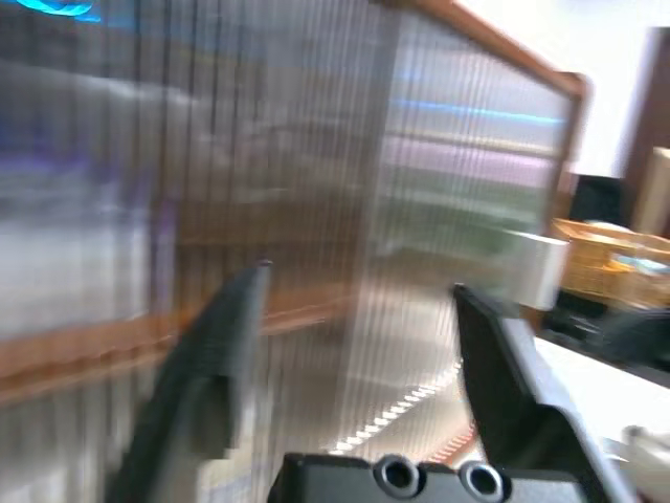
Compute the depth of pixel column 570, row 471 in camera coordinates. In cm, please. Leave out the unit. 7.1
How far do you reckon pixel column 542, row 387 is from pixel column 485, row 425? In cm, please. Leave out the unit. 2.0
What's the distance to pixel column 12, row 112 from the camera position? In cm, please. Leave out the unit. 12.3
